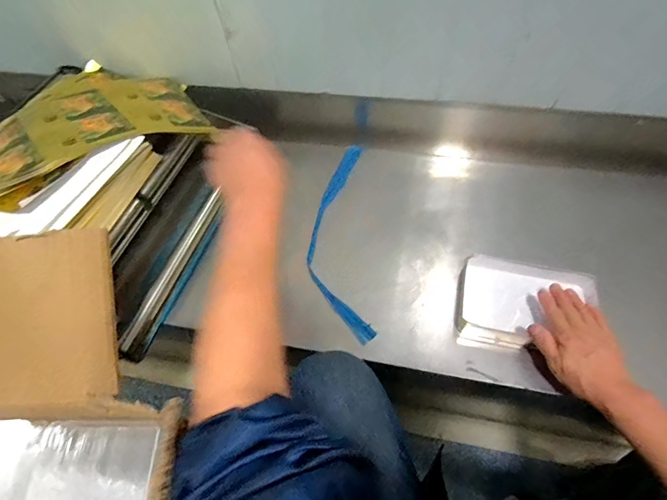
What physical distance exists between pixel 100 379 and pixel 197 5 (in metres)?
0.598

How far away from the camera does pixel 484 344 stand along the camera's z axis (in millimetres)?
546

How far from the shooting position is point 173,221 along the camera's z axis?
0.722 m

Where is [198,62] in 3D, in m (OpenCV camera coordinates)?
(-0.257, -0.358, 0.733)

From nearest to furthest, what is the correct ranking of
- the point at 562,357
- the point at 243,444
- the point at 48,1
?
the point at 243,444, the point at 562,357, the point at 48,1

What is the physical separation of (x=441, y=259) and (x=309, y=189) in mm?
286

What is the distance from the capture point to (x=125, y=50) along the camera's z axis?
754 mm

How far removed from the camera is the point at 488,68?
596mm

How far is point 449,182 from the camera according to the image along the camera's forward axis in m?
0.740

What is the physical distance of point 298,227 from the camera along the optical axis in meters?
0.728

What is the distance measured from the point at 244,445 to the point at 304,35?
26.49 inches

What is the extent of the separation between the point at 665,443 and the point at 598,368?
8.9cm

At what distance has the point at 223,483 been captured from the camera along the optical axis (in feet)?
0.695

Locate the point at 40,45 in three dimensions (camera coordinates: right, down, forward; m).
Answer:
(-0.597, -0.415, 0.782)

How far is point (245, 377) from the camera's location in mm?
275

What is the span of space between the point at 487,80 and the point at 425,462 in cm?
76.2

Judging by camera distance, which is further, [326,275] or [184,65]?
[184,65]

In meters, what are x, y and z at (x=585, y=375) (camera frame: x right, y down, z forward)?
(0.298, 0.148, 0.456)

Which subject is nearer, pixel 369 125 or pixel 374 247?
pixel 374 247

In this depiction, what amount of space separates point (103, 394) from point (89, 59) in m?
0.700

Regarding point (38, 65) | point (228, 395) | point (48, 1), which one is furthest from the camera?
point (38, 65)

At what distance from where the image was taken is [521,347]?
1.754ft

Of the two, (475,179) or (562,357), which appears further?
(475,179)
